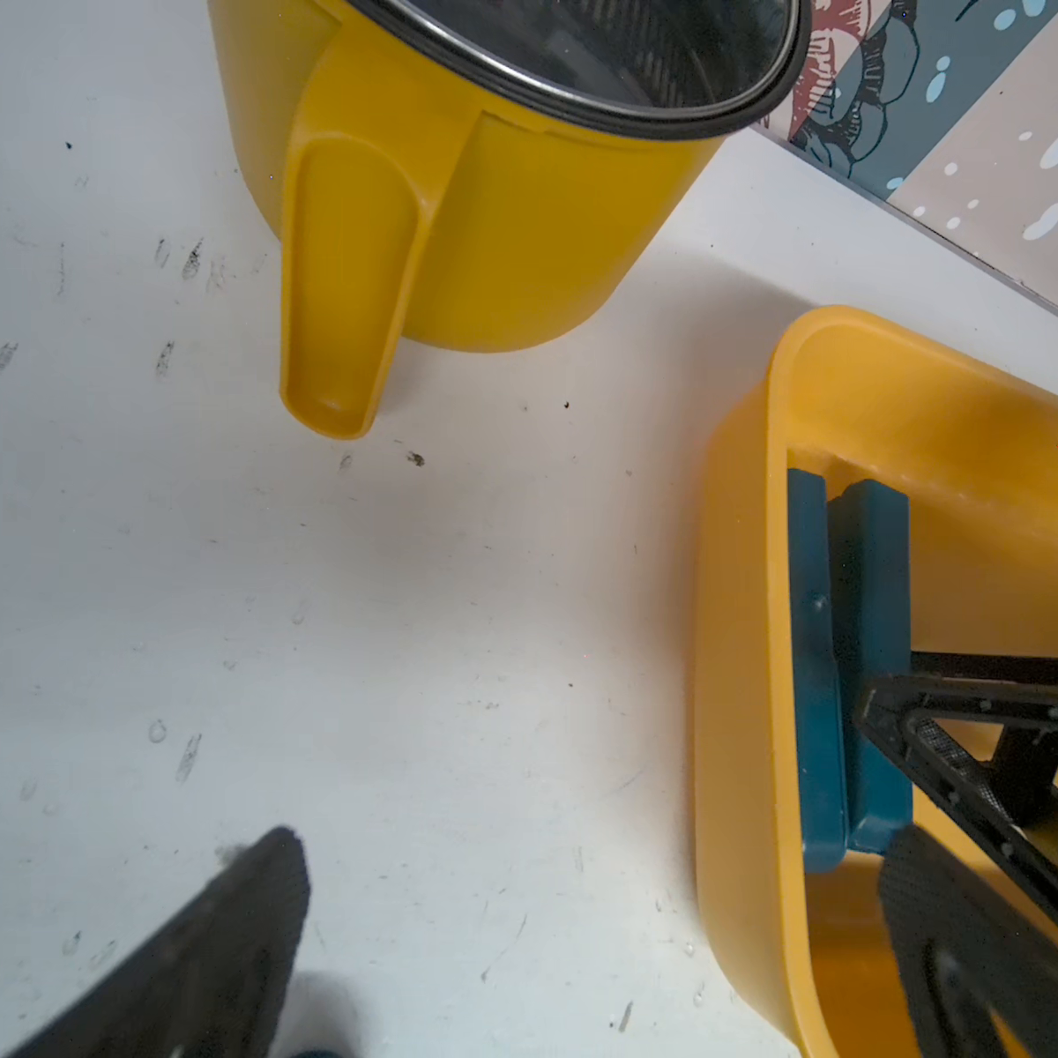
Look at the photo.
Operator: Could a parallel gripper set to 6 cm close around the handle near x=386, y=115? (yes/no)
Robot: Yes.
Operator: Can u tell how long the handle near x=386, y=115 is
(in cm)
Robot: ~9.2 cm.
